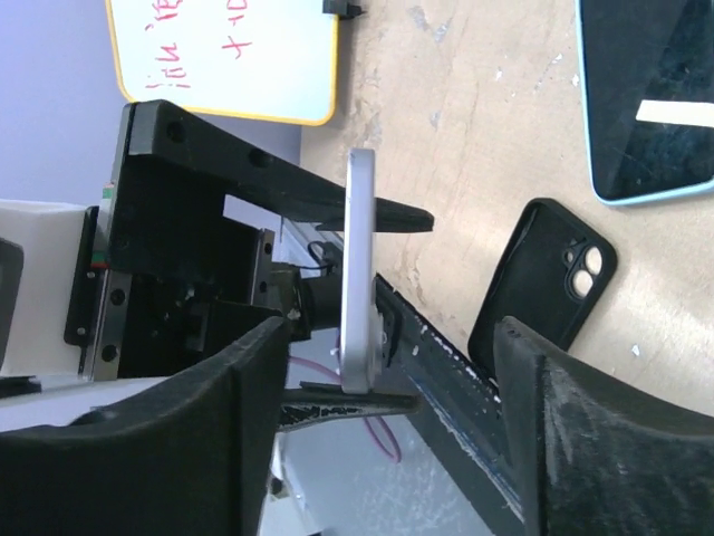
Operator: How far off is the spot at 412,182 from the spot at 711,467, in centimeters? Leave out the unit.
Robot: 43.0
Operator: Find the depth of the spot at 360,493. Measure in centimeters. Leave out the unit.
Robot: 63.4
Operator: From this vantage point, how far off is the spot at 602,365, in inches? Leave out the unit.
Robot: 11.2
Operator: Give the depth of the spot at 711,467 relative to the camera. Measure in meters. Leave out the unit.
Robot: 0.046
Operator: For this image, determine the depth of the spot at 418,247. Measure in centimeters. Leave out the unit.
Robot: 46.2
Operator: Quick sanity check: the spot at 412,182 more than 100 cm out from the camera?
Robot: no
